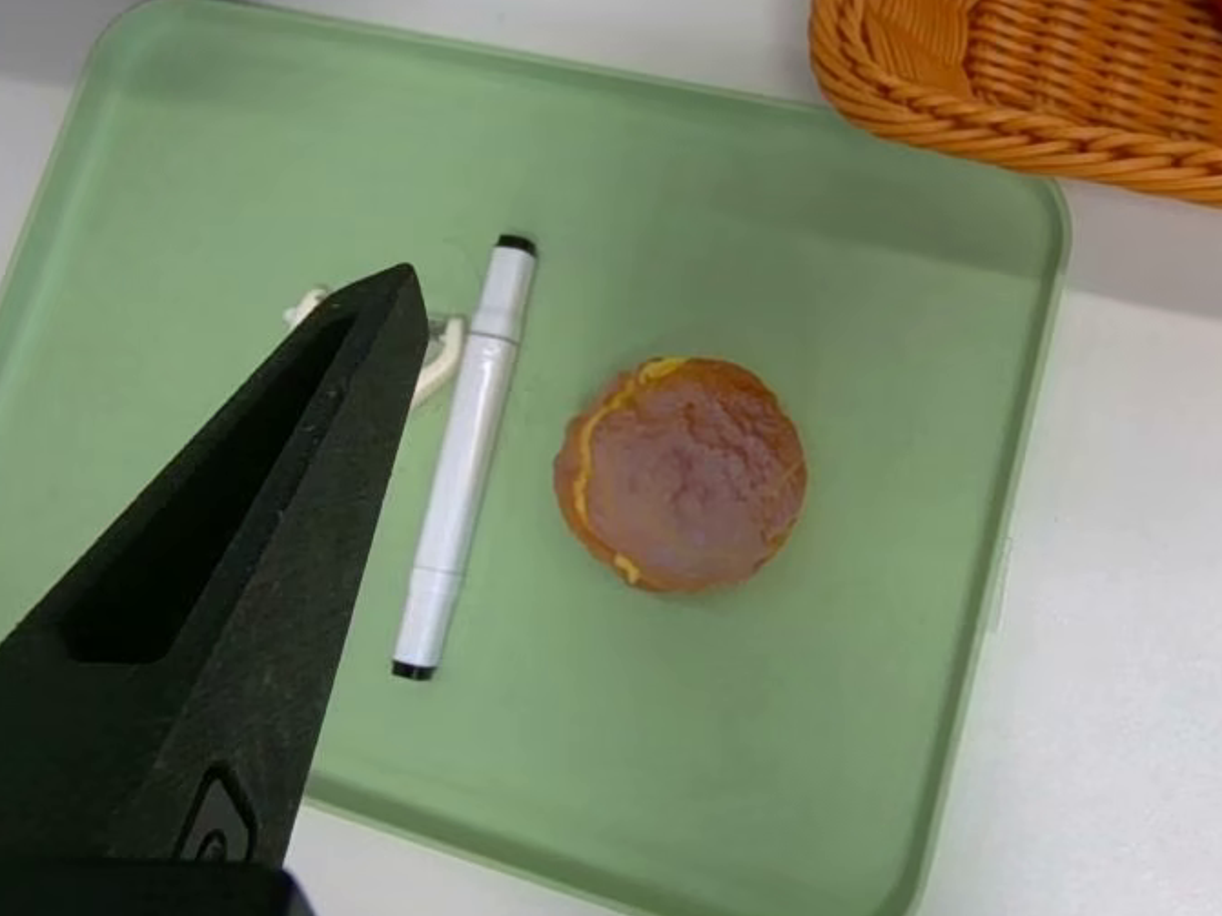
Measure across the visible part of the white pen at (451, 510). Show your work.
Real span: about 15.3 cm
Endpoints: (412, 677), (516, 236)
Span in the image = sqrt((516 - 412)^2 + (677 - 236)^2) = 453 px
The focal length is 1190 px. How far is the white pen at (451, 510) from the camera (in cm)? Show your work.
Depth = focal length * real span / span in the image = 1190 * 15.3 / 453 = 40.2 cm
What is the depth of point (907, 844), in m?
0.364
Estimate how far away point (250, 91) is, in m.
0.463
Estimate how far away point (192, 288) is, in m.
0.447
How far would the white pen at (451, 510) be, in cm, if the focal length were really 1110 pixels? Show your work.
Depth = focal length * real span / span in the image = 1110 * 15.3 / 453 = 37.5 cm
